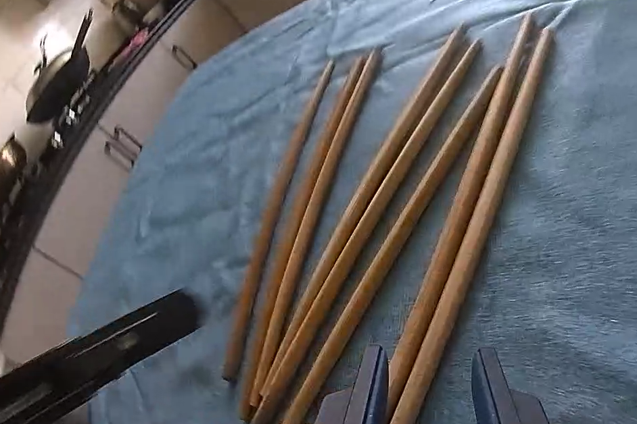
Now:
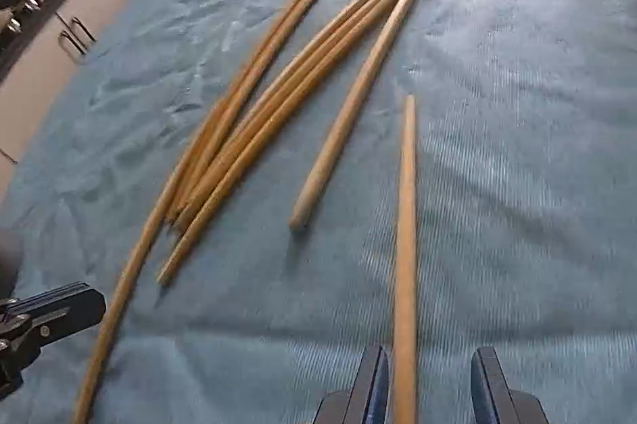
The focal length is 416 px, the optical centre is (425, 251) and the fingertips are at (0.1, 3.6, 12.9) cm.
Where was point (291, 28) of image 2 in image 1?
[340, 148]
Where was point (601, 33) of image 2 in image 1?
out of view
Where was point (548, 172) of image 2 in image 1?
out of view
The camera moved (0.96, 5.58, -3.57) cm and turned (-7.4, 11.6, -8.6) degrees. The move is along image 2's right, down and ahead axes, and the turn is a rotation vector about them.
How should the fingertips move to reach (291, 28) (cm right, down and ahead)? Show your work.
In image 1: (340, 148)
Lens distortion: too large to triangulate
Depth by eye ~ 24.2 cm
Right of the camera ~ -9.1 cm
Down from the camera ~ -15.2 cm
Offset = (right, down, depth) - fingertips = (-9.1, -15.2, 24.2) - (0.1, 3.6, 12.9) = (-9.2, -18.8, 11.3) cm
Between the fingers? no
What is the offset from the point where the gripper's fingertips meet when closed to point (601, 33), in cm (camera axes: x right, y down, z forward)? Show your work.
In image 1: out of view, so can't triangulate
Depth by eye ~ 19.2 cm
Right of the camera ~ 9.7 cm
Down from the camera ~ -12.1 cm
Offset = (right, down, depth) - fingertips = (9.7, -12.1, 19.2) - (0.1, 3.6, 12.9) = (9.6, -15.7, 6.3) cm
Between the fingers? no
